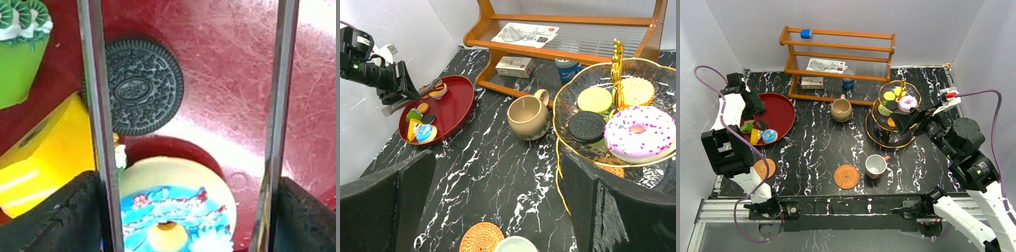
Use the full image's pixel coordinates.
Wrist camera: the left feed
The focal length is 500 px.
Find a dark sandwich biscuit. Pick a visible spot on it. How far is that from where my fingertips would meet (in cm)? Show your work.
Where the fingertips would meet: at (185, 184), depth ≈ 14.9 cm
Dark sandwich biscuit: at (143, 82), depth ≈ 22.1 cm
Ahead = object depth − fingertip depth = 22.1 − 14.9 = 7.2 cm
Right of the fingertips ≈ -2.0 cm
Down from the fingertips ≈ -3.6 cm
Total distance = √(ahead² + right² + down²) = √(7.2² + (-2.0)² + (-3.6)²) = 8.3 cm
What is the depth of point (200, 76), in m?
0.238
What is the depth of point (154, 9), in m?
0.224
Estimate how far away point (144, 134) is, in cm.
23.0
